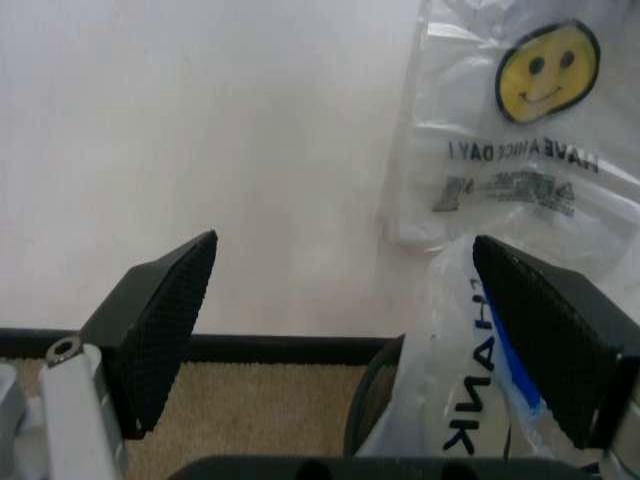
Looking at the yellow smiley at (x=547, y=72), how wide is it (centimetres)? 11.7 centimetres
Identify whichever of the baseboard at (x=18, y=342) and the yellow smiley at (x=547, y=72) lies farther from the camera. the baseboard
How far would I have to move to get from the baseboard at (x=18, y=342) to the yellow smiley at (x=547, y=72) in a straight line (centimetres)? 88.4 centimetres
